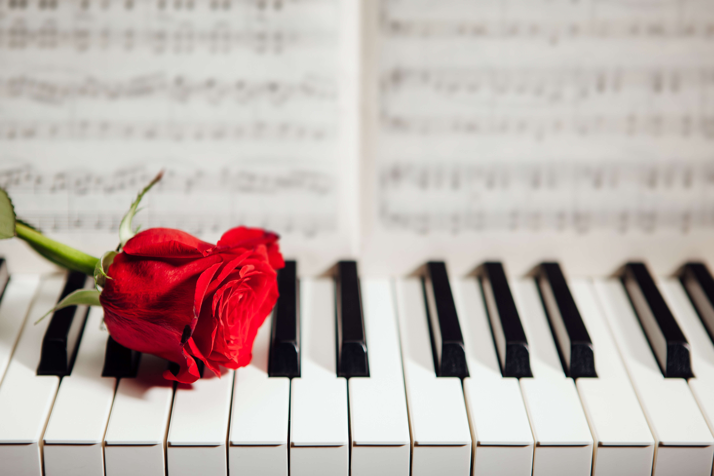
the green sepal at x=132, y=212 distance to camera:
35 cm
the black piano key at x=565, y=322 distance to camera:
38 cm
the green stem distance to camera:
35 cm
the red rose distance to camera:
32 cm
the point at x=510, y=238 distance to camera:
42 cm
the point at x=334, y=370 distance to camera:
37 cm
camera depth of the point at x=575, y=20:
40 cm
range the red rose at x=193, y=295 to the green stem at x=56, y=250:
7 cm
